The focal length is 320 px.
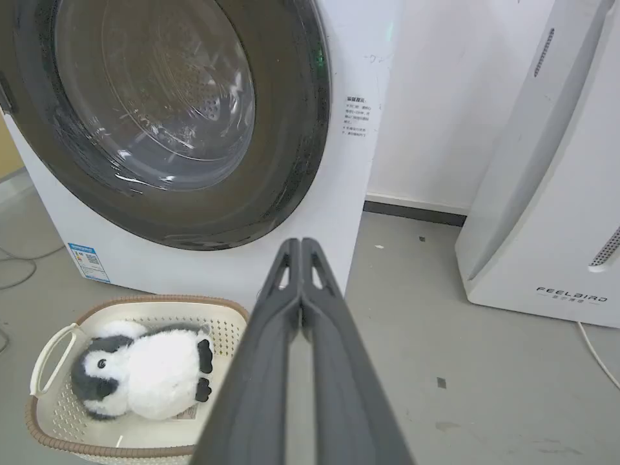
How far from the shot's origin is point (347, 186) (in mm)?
440

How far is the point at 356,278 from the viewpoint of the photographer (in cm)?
82.2

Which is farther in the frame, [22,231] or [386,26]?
[22,231]

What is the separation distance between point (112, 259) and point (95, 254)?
4.0 cm

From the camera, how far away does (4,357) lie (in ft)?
1.899

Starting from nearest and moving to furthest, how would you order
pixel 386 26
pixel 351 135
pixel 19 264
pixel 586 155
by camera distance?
pixel 386 26 < pixel 351 135 < pixel 586 155 < pixel 19 264

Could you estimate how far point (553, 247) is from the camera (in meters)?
0.606

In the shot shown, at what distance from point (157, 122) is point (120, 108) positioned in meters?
0.063

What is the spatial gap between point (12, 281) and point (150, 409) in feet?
1.898

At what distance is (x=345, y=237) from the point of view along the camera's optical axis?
494 mm

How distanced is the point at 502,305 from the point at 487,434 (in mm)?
298

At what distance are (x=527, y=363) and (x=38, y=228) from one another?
4.284ft

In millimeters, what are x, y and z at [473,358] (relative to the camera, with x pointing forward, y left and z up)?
(655, -332, -257)

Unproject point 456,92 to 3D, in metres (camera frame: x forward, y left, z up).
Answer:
(0.786, -0.360, 0.346)

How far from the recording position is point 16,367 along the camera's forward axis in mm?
564

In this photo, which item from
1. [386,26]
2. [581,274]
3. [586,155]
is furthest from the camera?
[581,274]

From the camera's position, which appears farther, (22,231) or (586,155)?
(22,231)

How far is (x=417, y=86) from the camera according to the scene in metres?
0.799

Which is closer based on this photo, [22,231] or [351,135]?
[351,135]

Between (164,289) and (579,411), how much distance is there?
2.726 feet

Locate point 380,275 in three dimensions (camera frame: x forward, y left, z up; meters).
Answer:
(0.835, -0.184, -0.112)

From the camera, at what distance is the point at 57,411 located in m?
0.423

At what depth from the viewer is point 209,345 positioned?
21.52 inches
